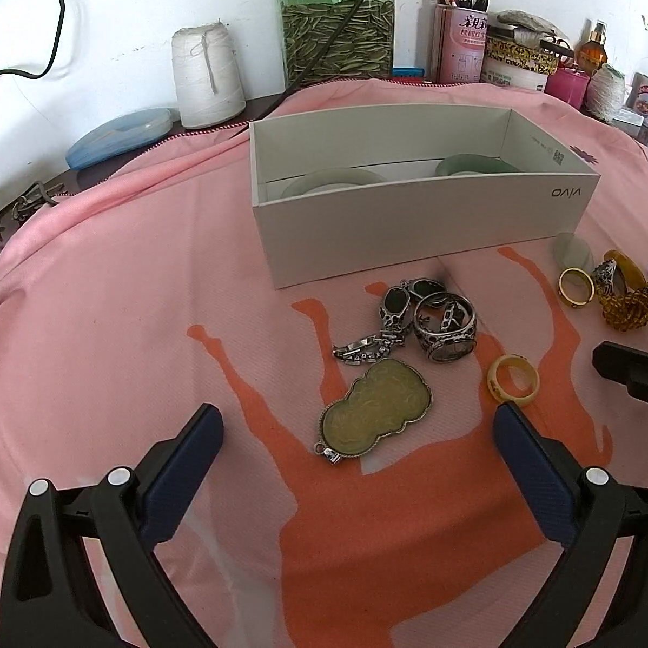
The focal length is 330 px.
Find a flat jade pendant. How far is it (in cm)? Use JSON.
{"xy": [376, 413], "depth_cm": 11.5}
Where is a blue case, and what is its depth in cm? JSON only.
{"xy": [118, 137], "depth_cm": 26.2}
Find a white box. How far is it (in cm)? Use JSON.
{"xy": [411, 226], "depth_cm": 14.1}
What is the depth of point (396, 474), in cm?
10.3
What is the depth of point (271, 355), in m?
0.130
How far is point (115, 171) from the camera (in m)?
0.255
